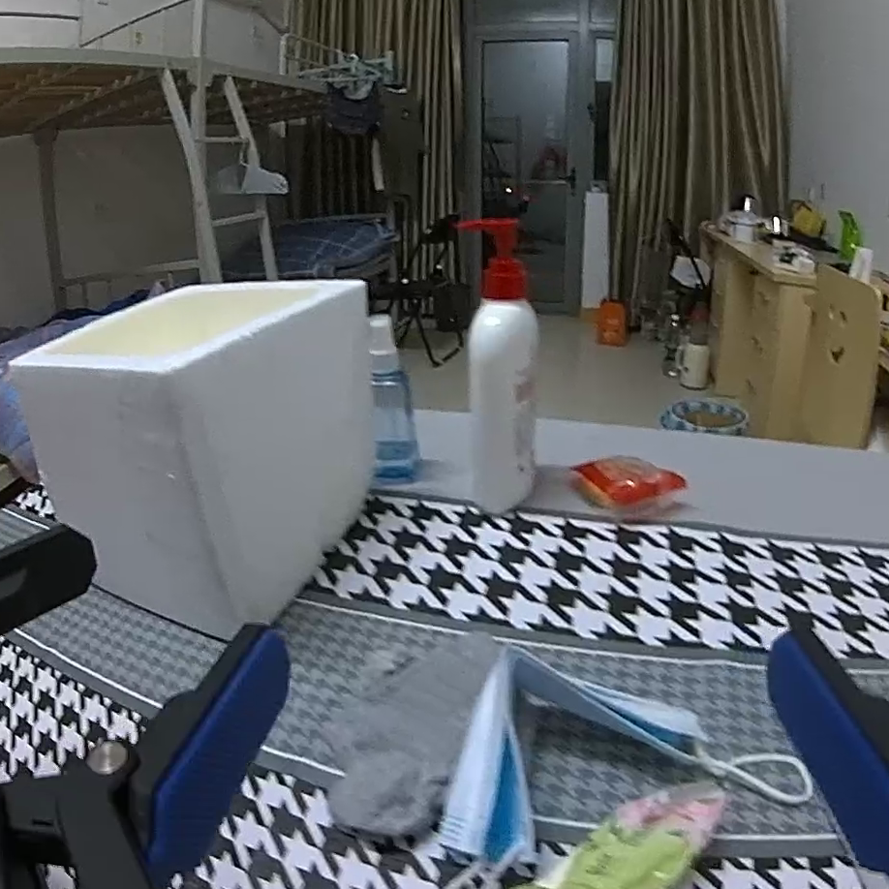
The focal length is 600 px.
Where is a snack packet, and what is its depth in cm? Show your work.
Position in the image: (628, 481)
Endpoints: (572, 484), (686, 484)
Apparent size = 686 - 572 = 114 px
Actual size: about 8.3 cm
Depth = focal length * actual size / apparent size = 600 * 8.3 / 114 = 43.7 cm
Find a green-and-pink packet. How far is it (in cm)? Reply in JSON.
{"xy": [624, 859], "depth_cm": 15.8}
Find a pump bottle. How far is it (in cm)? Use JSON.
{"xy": [505, 394], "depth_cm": 37.6}
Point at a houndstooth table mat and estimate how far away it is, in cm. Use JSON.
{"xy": [720, 578], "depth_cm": 34.9}
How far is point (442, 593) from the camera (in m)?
0.34
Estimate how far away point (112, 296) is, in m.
2.13
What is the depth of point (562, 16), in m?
3.06
